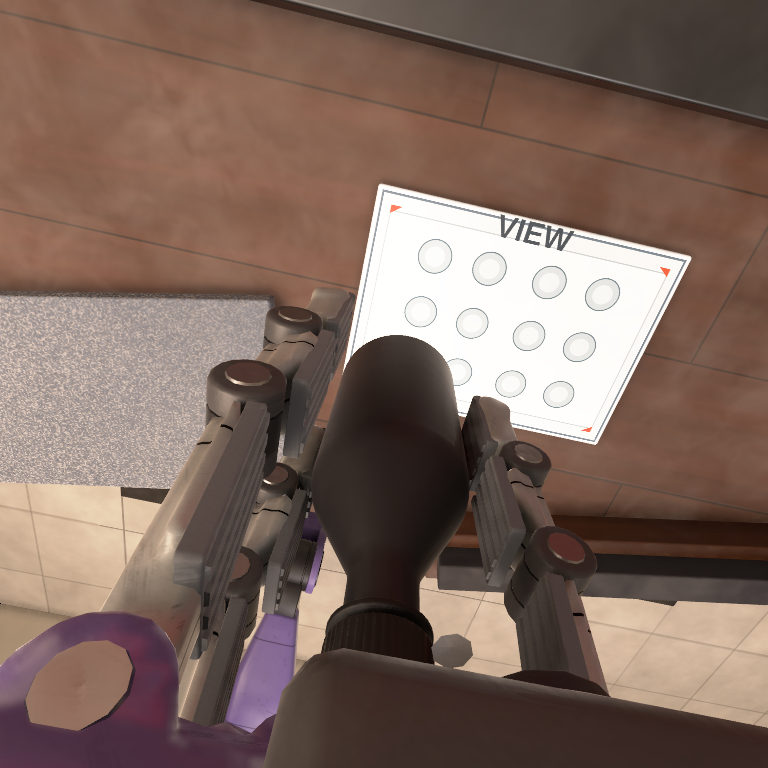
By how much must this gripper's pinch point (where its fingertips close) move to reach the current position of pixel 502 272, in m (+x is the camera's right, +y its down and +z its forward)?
(0.079, -0.096, 0.179)

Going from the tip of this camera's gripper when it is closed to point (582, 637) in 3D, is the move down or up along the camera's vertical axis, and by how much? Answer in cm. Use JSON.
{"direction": "down", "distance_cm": 3.1}

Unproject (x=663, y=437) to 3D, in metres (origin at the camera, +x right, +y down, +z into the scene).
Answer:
(0.233, 0.045, 0.391)

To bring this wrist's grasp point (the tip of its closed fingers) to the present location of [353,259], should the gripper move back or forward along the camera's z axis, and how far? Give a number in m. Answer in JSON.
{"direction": "forward", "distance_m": 0.186}

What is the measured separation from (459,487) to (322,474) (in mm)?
40

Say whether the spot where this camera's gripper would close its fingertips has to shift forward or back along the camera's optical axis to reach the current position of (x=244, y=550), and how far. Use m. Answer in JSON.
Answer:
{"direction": "back", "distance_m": 0.033}

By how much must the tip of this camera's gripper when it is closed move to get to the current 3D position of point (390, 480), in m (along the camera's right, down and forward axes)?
(-0.004, 0.009, -0.029)

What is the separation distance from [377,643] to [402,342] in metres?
0.122

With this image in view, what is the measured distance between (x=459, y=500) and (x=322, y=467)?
41 mm

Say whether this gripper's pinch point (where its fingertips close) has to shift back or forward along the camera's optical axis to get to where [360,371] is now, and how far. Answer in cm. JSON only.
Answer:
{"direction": "forward", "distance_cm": 2.3}

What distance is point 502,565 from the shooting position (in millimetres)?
115

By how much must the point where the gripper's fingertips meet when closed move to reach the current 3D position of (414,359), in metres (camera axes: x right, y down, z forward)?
(0.006, -0.026, 0.026)

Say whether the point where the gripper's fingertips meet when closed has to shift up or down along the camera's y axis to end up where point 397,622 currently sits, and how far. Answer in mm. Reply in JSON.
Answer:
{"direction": "down", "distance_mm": 32}

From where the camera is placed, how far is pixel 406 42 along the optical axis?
10.98 inches

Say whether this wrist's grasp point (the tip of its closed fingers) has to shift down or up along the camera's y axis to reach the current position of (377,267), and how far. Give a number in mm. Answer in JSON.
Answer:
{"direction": "up", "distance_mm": 100}

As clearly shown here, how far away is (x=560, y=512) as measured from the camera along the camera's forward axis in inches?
17.04

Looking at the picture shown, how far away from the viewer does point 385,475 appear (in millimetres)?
125

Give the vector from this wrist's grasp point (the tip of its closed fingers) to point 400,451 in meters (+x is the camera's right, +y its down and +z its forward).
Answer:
(-0.001, 0.002, -0.024)

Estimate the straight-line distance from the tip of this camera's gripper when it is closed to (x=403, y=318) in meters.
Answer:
0.209

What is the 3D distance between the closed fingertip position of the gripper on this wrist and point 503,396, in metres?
0.241
